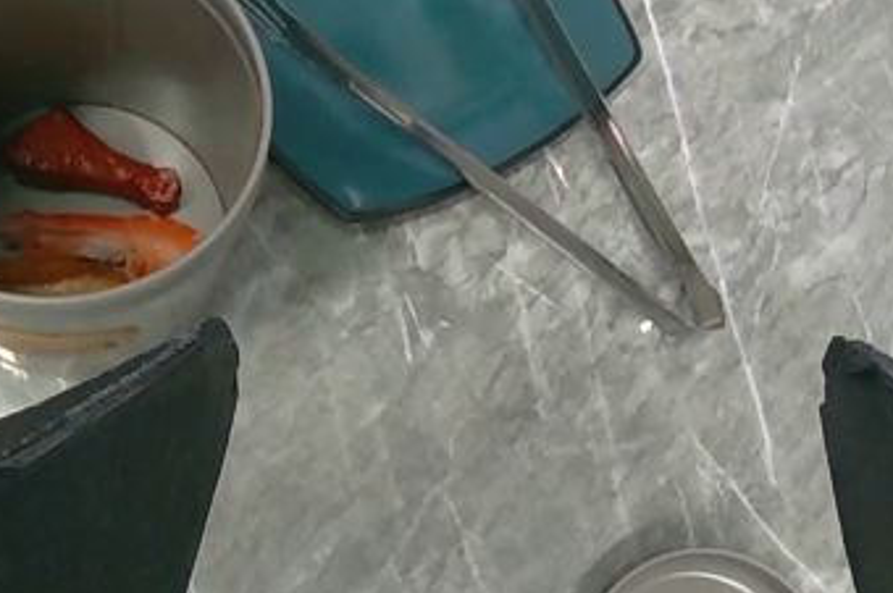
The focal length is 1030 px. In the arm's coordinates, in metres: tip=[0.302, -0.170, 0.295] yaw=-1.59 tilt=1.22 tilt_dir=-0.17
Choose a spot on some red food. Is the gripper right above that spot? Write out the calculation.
Red food: pixel (53, 150)
Going straight down, the gripper lands at: (277, 480)
Offset right in the picture ~ -0.093 m
Offset up in the picture ~ 0.111 m
Picture right, in the arm's axes = (cos(yaw), sin(yaw)) = (cos(-1.59), sin(-1.59)) = (-0.019, -1.000)
Picture up, in the arm's axes = (-sin(yaw), cos(yaw)) = (1.000, -0.019)
Move = offset right * picture right + offset up * picture up = -0.093 * (-0.019, -1.000) + 0.111 * (1.000, -0.019) = (0.113, 0.091) m
New position = tip + move = (0.302, -0.170) + (0.113, 0.091) = (0.415, -0.079) m
Distance to move = sqrt(0.113**2 + 0.091**2) = 0.145 m
Lined up (within 0.02 m)? 0.145 >= 0.02, so no
